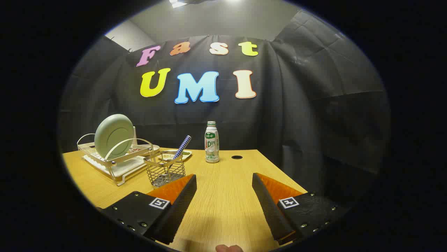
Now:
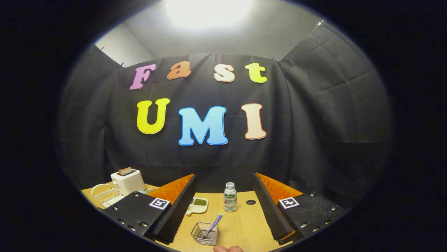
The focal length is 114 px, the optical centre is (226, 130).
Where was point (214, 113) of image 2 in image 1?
[207, 76]
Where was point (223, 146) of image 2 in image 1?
[215, 104]
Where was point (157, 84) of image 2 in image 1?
[161, 60]
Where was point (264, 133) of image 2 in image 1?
[253, 93]
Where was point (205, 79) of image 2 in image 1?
[201, 53]
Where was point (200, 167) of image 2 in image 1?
[193, 123]
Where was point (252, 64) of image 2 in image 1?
[245, 42]
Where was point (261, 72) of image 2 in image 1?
[253, 48]
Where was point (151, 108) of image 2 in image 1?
[153, 77]
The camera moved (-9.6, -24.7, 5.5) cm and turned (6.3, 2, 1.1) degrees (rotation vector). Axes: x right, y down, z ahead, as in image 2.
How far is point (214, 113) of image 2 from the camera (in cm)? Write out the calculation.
Match in image 1: (207, 76)
Lens distortion: too large to triangulate
Depth by eye ≈ 78.7 cm
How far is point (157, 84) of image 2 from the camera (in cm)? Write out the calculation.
Match in image 1: (161, 60)
Lens distortion: too large to triangulate
Depth by eye ≈ 75.0 cm
